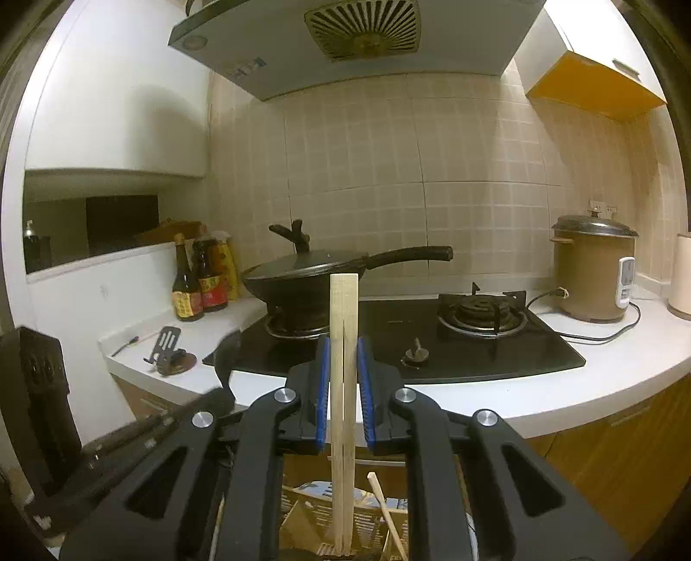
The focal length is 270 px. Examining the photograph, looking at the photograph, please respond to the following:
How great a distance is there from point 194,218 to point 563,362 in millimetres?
1252

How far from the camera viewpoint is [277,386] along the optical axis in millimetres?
395

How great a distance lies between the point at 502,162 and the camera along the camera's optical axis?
0.69 meters

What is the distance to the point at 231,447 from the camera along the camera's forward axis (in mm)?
64

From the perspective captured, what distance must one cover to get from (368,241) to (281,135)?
49.4 centimetres

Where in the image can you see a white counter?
(562, 388)

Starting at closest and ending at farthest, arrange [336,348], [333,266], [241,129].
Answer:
1. [336,348]
2. [333,266]
3. [241,129]

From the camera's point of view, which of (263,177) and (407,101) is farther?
(263,177)

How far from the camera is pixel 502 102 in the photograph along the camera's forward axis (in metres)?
0.63

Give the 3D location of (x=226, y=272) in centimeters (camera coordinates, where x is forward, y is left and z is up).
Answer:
(92.2, 43.4, 3.1)

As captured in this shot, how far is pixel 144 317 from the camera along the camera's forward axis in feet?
2.09

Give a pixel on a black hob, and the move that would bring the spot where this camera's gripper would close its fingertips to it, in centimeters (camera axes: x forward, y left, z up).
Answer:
[454,345], offset (32.9, -20.5, -8.5)

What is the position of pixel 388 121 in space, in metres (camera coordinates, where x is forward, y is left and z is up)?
(0.744, -0.146, 0.515)

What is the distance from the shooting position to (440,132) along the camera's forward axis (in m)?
0.71

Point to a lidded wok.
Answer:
[310, 276]

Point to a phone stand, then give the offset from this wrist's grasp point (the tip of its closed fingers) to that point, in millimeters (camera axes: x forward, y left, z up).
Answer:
(166, 350), offset (294, 347, -99)

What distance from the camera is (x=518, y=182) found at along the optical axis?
687 millimetres

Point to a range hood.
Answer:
(346, 39)

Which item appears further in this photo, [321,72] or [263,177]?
[263,177]

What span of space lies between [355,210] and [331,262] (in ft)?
1.26

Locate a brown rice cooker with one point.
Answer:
(592,272)

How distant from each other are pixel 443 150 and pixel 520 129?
0.31 m

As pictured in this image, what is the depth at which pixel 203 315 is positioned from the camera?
30.65 inches
